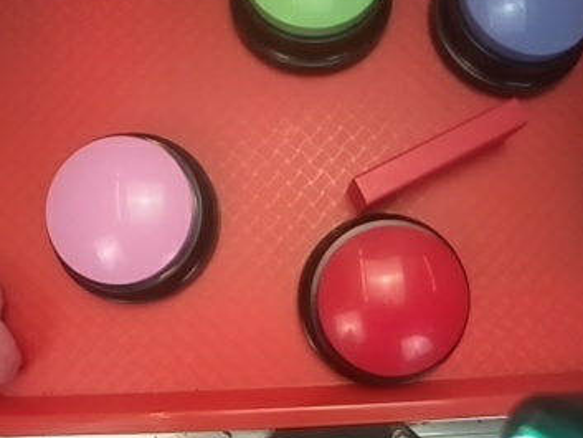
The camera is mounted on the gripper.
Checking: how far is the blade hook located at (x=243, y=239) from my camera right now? I'd need a view that shows the blade hook, and this one doesn't.
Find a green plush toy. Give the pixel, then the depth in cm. This photo doesn't show any green plush toy.
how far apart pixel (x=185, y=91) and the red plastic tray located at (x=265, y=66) 4.5 cm.
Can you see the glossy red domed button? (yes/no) Yes.
